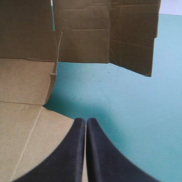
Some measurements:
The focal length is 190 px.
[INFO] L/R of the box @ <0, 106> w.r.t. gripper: left
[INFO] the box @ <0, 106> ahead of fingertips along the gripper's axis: 20.0 cm
